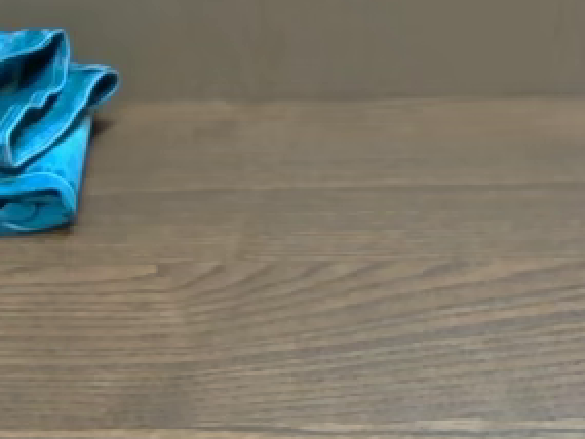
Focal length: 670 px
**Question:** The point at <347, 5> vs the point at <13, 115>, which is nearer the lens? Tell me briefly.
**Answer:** It looks like the point at <13, 115> is nearer.

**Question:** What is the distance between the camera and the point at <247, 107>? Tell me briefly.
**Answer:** I'd say 0.600 metres.

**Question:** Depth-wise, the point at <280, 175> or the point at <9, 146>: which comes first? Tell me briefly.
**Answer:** The point at <9, 146> is in front.

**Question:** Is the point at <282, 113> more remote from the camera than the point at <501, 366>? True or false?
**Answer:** true

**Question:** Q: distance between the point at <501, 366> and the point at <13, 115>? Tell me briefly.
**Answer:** About 0.330 metres.

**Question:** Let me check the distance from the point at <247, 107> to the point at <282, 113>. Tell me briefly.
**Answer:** I get 0.036 metres.

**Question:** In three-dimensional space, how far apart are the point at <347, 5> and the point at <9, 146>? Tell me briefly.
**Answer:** Close to 0.300 metres.

